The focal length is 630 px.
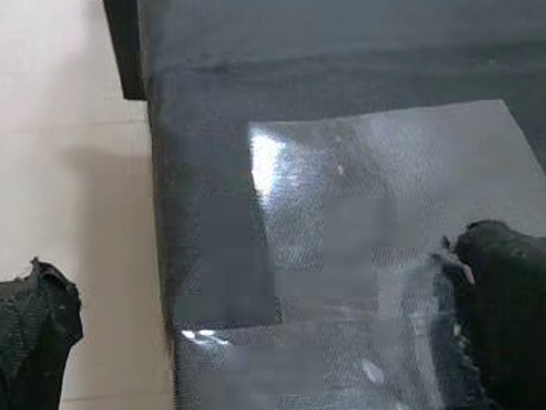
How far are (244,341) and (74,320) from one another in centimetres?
3.0

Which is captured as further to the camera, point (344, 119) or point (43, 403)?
point (344, 119)

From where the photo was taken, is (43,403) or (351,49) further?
(351,49)

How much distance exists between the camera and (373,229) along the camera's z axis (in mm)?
119

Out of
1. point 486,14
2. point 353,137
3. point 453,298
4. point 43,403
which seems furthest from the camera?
point 486,14

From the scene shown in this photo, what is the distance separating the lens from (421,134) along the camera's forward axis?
137mm

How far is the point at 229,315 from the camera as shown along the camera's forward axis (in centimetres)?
10.6

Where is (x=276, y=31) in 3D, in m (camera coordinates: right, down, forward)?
(0.001, -0.044, 0.159)

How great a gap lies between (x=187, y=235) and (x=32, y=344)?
4.0 cm

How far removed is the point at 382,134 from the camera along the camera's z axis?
13.6 centimetres

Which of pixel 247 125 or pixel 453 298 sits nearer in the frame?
pixel 453 298

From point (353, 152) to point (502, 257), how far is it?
0.147ft

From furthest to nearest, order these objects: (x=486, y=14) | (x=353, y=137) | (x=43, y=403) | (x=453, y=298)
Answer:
(x=486, y=14) → (x=353, y=137) → (x=453, y=298) → (x=43, y=403)

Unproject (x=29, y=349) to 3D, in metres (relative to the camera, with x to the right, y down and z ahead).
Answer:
(-0.033, 0.020, 0.081)

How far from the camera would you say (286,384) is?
0.099m

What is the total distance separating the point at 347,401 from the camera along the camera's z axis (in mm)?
97

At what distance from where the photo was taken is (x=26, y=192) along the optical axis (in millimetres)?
973

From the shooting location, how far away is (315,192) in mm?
124

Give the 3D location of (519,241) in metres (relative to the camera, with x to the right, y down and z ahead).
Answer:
(0.037, 0.006, 0.096)

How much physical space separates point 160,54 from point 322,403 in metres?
0.094

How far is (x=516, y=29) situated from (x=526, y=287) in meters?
0.100

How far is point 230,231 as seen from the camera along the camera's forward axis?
117 millimetres

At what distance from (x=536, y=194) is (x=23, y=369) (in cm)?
10.0
